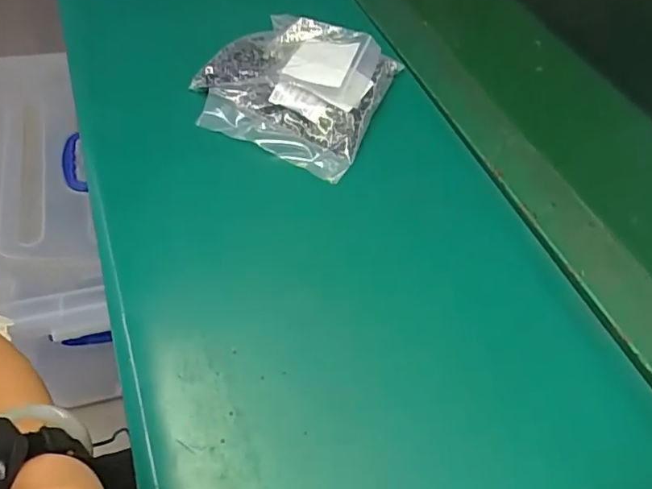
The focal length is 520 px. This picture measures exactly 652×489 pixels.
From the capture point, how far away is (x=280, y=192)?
43.5 centimetres

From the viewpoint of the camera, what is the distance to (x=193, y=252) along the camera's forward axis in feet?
1.690

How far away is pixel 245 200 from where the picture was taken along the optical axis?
1.497 ft

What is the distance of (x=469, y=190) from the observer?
0.428 metres

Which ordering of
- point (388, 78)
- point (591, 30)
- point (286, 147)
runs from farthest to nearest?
point (591, 30) > point (388, 78) > point (286, 147)

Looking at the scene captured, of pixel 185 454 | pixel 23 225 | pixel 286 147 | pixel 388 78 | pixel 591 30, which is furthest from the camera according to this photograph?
pixel 591 30

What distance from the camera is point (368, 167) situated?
422mm

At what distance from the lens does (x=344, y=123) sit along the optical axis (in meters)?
0.423

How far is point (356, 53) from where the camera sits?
0.442m

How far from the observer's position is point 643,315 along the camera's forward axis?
0.352m

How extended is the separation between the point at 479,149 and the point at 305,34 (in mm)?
179

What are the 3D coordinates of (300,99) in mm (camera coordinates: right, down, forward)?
(-22, -118, 420)

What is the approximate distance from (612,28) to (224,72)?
117.5 centimetres

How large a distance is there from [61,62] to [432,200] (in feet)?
2.898

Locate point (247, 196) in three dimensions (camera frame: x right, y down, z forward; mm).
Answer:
(-71, -42, 454)

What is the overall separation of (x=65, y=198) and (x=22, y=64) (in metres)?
0.401

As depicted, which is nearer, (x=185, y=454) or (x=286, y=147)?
(x=185, y=454)

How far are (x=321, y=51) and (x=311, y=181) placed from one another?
11.7 centimetres

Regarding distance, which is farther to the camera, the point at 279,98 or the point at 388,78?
the point at 388,78

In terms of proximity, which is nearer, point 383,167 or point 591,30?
point 383,167

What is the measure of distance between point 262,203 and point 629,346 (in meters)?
0.291

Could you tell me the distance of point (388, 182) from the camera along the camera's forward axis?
1.403ft

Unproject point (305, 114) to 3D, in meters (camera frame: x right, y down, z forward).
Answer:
(-0.018, -0.105, 0.419)
